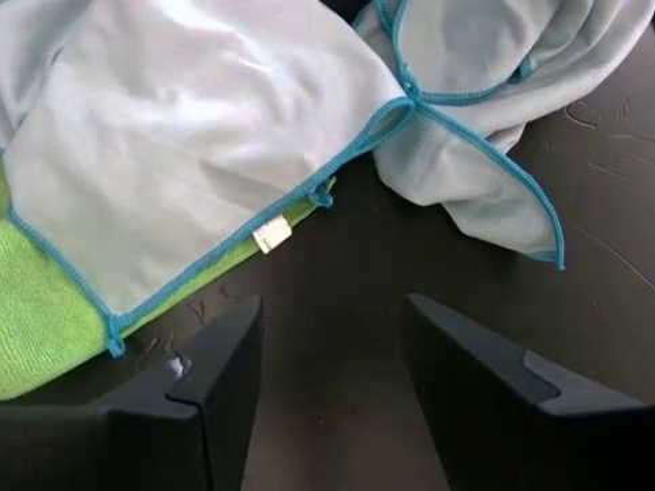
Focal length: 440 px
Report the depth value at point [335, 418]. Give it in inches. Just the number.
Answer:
10.0
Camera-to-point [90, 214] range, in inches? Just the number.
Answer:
9.3
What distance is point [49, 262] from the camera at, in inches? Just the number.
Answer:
9.7
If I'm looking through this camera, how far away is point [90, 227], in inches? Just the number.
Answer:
9.4
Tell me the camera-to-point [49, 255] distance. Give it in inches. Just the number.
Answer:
9.6
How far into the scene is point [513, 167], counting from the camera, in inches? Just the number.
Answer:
9.4
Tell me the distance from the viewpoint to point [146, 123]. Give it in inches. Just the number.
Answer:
9.4
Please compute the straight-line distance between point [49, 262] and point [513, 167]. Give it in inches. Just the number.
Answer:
10.3
